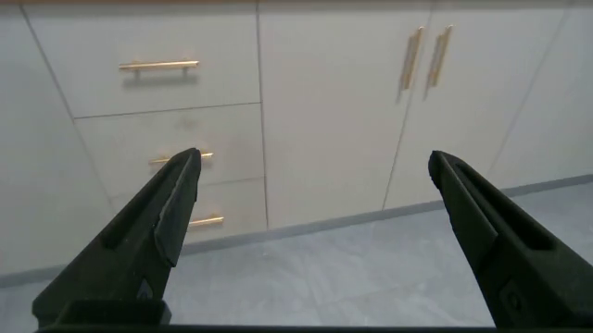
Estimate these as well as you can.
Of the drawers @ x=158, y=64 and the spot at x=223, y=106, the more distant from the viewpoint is the spot at x=223, y=106.
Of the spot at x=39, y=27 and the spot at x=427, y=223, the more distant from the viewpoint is the spot at x=427, y=223.
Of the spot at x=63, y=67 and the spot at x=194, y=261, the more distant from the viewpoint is the spot at x=194, y=261.
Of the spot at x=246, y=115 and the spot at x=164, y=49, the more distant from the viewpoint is the spot at x=246, y=115.
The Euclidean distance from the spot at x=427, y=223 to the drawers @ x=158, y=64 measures 1046 millimetres.
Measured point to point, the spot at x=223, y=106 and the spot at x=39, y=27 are 346 millimetres apart.
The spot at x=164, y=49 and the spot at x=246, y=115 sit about 220 millimetres from each other.
